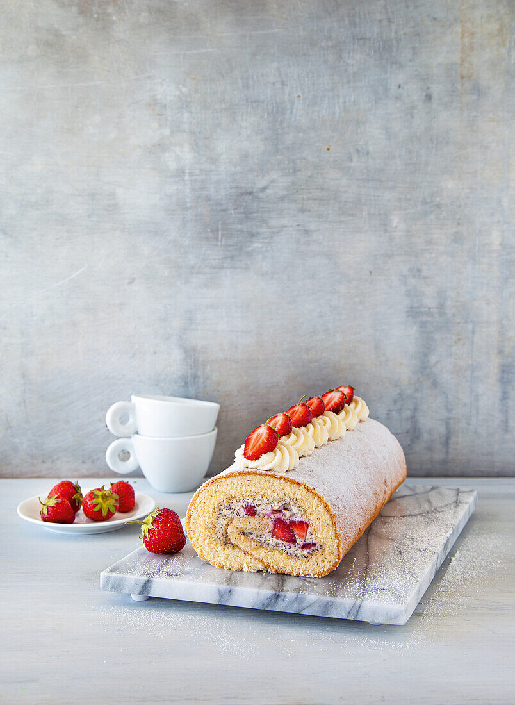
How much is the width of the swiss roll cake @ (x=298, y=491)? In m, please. around 0.118 metres
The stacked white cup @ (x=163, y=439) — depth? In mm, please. around 935 millimetres
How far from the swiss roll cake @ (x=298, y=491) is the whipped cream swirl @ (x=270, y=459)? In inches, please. around 1.3 inches
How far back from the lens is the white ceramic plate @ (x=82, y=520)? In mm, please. around 867 millimetres
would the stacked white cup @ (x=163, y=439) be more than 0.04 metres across yes
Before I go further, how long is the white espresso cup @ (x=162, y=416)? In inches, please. around 4.3 inches
